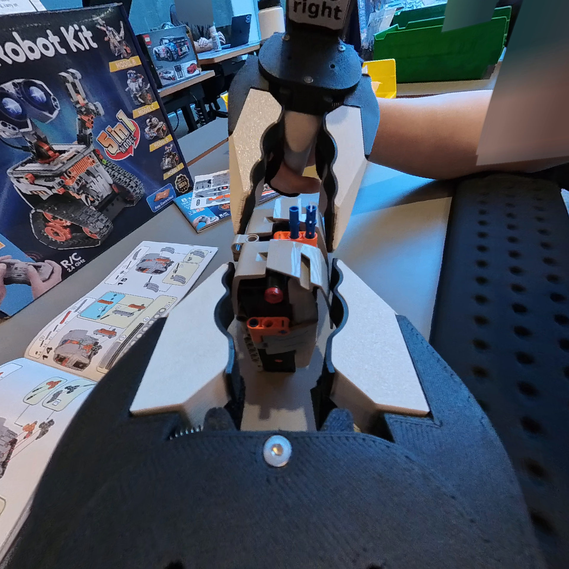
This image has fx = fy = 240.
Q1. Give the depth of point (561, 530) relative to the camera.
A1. Point (561, 530) has a depth from the camera of 107mm.

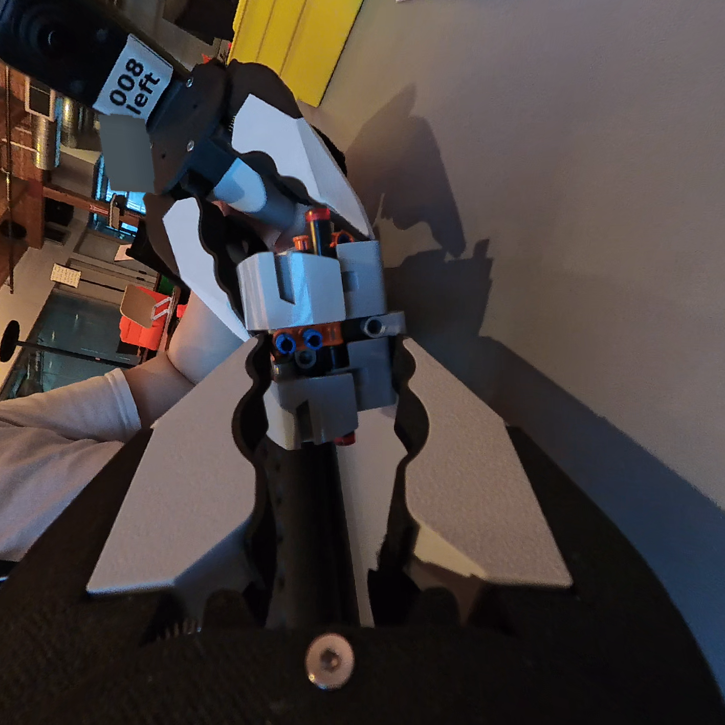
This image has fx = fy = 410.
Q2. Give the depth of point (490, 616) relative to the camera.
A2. Point (490, 616) has a depth from the camera of 63mm.

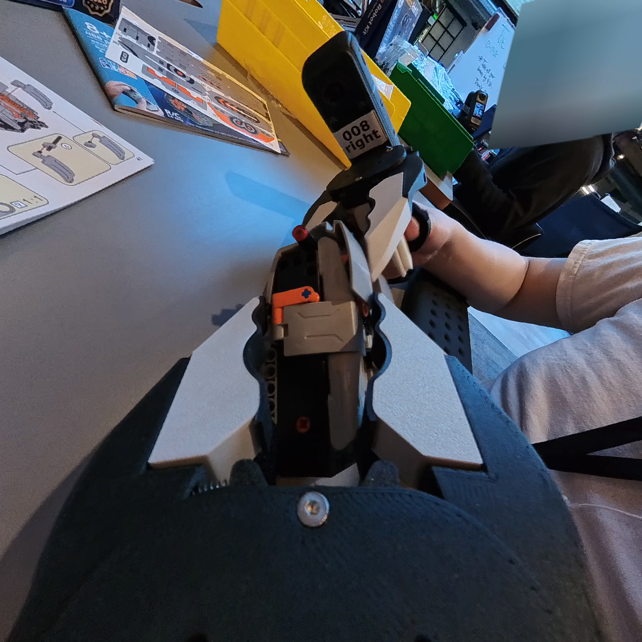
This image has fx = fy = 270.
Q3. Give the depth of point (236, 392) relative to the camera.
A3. Point (236, 392) has a depth from the camera of 79mm.

